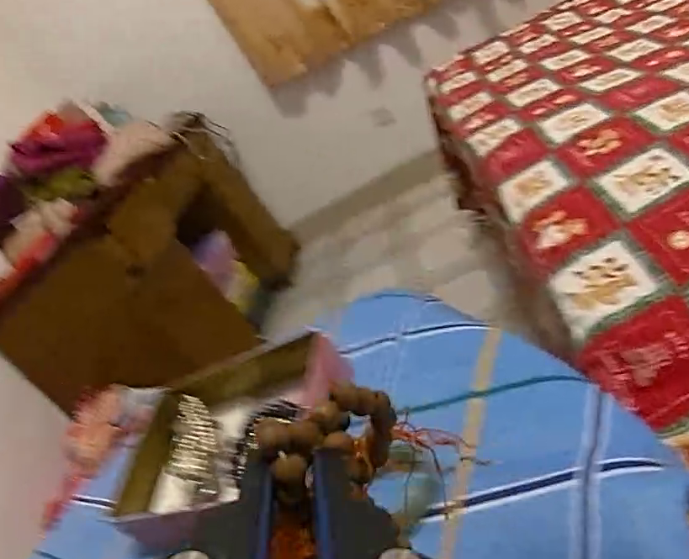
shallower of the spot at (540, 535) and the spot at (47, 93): The spot at (540, 535).
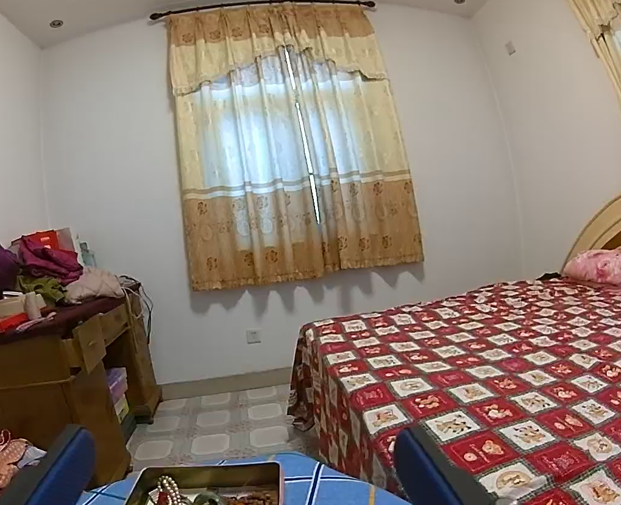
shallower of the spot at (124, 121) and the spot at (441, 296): The spot at (124, 121).
